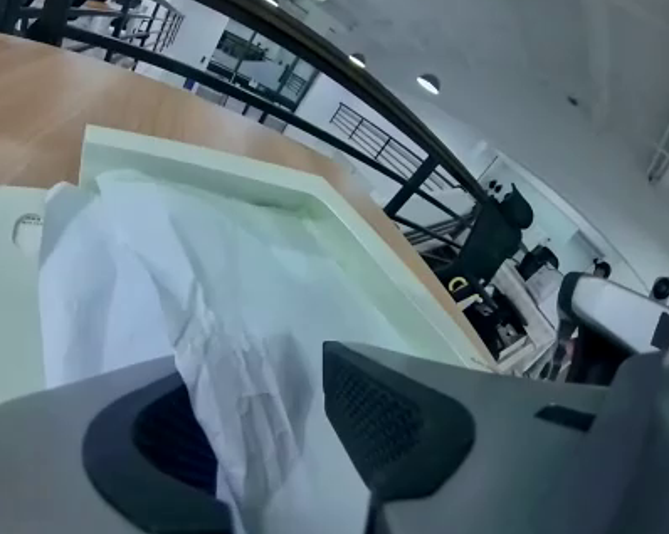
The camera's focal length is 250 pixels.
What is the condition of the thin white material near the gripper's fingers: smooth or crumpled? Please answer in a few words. Crumpled and creased
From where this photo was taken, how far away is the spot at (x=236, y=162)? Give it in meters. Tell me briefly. 0.2 meters or so.
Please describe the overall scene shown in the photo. The view is tilted and shows two gripper fingers with dark textured pads near a creased, thin white material lying over a pale green, raised-edge tray or box. The tray rests on a wooden surface. Behind it is a bright indoor space with dark metal railings, white walls, ceiling lights and assorted equipment.
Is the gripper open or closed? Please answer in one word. Open
